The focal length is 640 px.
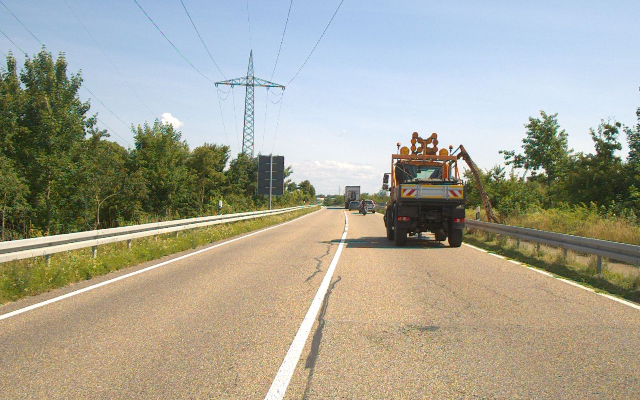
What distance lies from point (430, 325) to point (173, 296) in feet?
13.3

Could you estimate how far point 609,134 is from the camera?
38.4 meters

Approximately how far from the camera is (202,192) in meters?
53.3

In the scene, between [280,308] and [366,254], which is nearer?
[280,308]

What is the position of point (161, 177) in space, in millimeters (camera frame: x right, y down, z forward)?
(-9586, -1286, 38644)

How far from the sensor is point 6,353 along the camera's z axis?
6185 mm

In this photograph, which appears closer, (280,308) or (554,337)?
(554,337)

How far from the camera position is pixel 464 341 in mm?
7004

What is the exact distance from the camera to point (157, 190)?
124 ft

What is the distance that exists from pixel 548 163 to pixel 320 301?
3257cm

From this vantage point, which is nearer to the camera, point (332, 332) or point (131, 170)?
point (332, 332)

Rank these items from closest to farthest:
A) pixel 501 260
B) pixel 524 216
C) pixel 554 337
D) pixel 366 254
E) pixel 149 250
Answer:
1. pixel 554 337
2. pixel 149 250
3. pixel 501 260
4. pixel 366 254
5. pixel 524 216

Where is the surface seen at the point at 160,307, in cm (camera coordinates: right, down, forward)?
(-220, 142, 885)

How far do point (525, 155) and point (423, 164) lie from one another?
2023 centimetres

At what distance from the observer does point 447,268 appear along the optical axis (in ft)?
47.3

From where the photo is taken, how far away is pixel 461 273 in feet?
44.1

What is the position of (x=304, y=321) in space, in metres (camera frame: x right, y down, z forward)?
(-0.19, 1.44, 7.97)

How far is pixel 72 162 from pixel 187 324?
90.7ft

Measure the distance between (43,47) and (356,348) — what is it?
2487 centimetres

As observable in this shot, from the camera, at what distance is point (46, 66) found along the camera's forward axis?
2692cm

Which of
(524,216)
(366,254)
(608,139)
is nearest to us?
(366,254)

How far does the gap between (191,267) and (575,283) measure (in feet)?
25.7

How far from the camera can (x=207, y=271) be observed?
13.2 m
